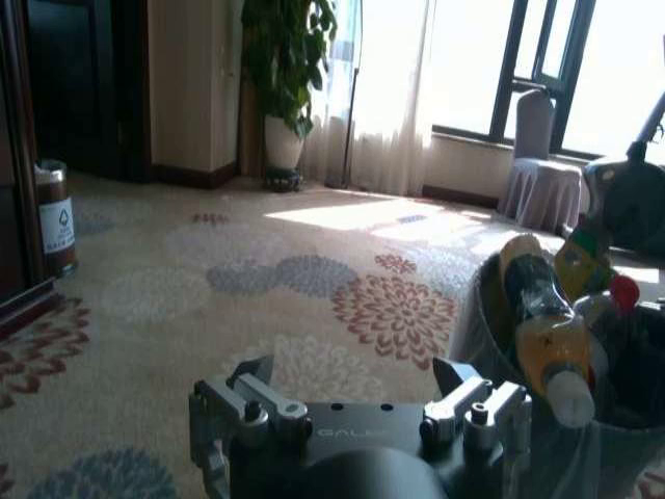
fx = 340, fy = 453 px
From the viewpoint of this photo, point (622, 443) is 31cm away.
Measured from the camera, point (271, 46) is 242cm away.
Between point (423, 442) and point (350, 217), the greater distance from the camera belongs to point (350, 217).
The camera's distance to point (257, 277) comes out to 135cm.
